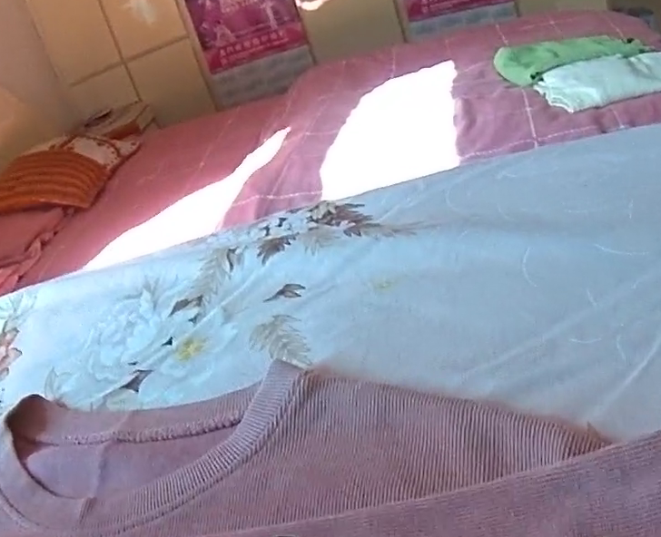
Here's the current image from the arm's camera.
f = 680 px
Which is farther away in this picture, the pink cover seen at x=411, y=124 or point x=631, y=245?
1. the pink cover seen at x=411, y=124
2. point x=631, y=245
1. the pink cover seen at x=411, y=124
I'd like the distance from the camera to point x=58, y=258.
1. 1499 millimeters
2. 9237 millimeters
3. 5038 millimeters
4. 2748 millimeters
1. 1499 millimeters
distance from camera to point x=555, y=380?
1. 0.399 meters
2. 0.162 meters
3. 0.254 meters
3. 0.254 meters
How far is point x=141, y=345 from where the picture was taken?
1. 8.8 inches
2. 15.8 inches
2. 15.8 inches
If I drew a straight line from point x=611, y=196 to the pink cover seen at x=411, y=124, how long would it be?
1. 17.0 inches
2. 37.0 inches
2. 37.0 inches
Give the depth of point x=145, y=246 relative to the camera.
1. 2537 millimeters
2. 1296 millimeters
2. 1296 millimeters
